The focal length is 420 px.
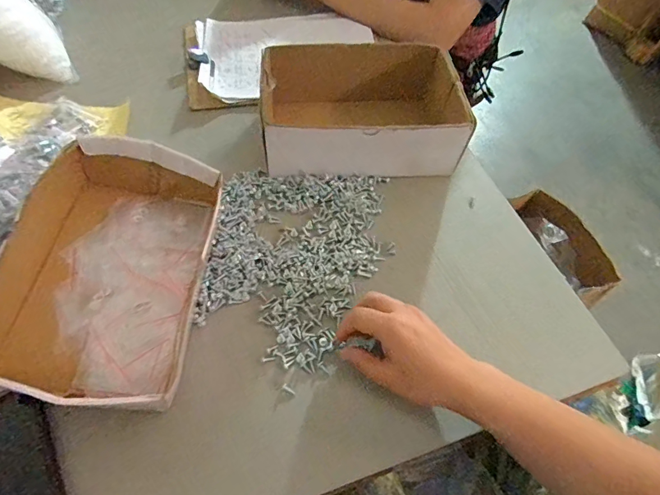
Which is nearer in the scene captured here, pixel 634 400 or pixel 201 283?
pixel 201 283

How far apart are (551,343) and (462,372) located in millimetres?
158

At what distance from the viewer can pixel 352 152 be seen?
54.4 centimetres

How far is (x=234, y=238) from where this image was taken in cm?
48.1

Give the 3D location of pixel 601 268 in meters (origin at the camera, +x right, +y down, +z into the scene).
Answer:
(0.643, 0.050, 0.984)

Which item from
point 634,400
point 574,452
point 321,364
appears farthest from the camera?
point 634,400

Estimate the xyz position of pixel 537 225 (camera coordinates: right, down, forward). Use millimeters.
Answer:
(526, -55, 1053)

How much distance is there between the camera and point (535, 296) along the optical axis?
0.465 metres

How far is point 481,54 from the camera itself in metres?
1.040

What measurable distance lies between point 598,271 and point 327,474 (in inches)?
35.86

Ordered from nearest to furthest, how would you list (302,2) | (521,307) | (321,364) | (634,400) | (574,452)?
(574,452), (321,364), (521,307), (302,2), (634,400)

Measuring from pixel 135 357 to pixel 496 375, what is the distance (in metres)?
0.326

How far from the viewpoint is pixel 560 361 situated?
17.07 inches

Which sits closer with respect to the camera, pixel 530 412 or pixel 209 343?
pixel 530 412

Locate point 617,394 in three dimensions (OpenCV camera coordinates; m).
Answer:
(0.733, 0.375, 1.062)

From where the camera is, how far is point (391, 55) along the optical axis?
0.563 metres

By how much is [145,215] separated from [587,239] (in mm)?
994

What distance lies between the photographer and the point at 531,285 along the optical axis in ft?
1.555

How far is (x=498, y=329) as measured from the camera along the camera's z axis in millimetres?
445

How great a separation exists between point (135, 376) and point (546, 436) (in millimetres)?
355

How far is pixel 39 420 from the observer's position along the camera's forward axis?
37.2 cm

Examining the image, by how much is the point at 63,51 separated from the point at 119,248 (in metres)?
0.403

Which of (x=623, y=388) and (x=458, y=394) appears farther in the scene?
(x=623, y=388)
